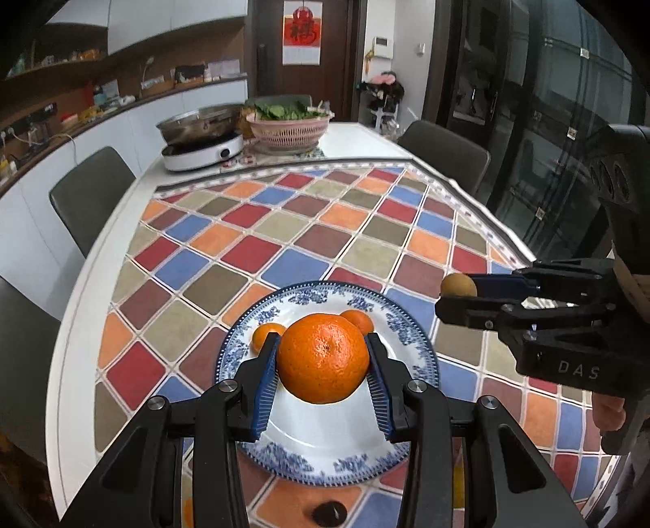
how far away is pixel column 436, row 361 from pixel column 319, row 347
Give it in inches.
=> 7.5 in
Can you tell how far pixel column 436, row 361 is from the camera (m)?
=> 0.225 m
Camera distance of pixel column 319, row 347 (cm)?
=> 8.8 cm
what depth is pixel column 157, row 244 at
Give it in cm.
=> 35.9 cm
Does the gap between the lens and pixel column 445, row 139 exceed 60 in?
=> nope
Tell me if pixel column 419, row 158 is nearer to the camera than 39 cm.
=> nope
